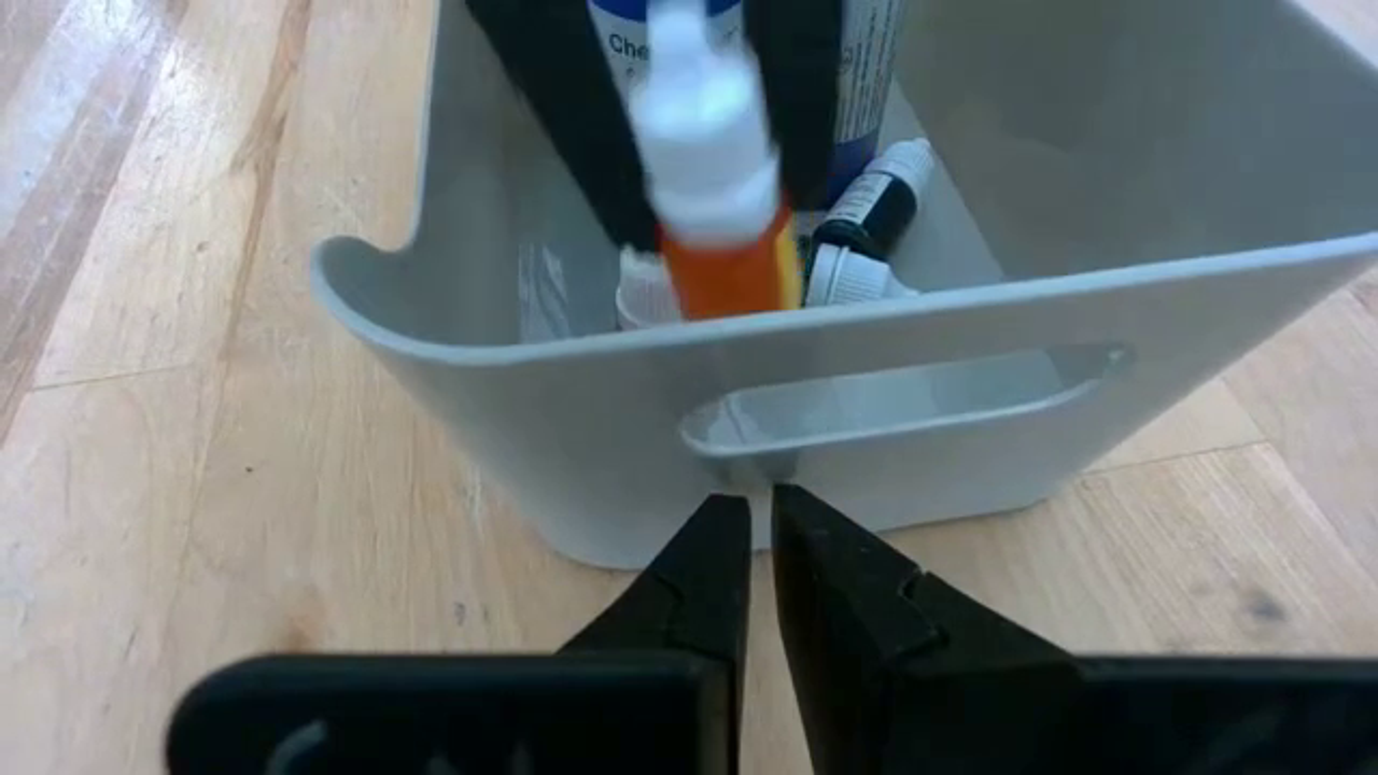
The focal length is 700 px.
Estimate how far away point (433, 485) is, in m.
0.15
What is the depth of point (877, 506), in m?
0.13
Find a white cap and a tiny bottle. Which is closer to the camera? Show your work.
White cap: at (849, 278), depth ≈ 15.7 cm
Tiny bottle: at (696, 106), depth ≈ 7.5 cm
Compare the depths: 7.5 < 15.7
Closer: tiny bottle
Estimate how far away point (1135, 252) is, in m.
0.13
